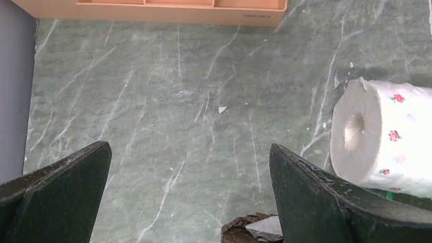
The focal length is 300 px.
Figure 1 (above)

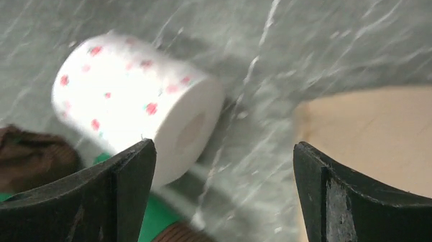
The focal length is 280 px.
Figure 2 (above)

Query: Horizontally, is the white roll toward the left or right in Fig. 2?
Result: left
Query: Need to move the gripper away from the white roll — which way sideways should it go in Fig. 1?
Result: left
